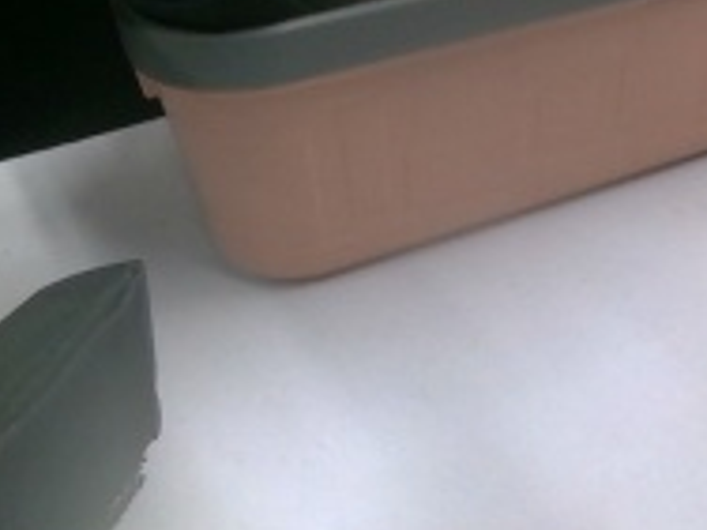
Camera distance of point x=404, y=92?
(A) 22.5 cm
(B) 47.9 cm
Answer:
(A) 22.5 cm
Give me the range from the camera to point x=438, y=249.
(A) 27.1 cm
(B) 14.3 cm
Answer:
(A) 27.1 cm
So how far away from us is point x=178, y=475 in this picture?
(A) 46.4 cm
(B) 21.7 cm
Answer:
(B) 21.7 cm
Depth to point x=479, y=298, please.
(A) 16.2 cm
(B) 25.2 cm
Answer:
(B) 25.2 cm
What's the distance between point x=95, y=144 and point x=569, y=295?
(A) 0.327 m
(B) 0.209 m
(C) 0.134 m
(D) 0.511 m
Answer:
(B) 0.209 m
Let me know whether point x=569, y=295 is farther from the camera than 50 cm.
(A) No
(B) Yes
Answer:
(A) No
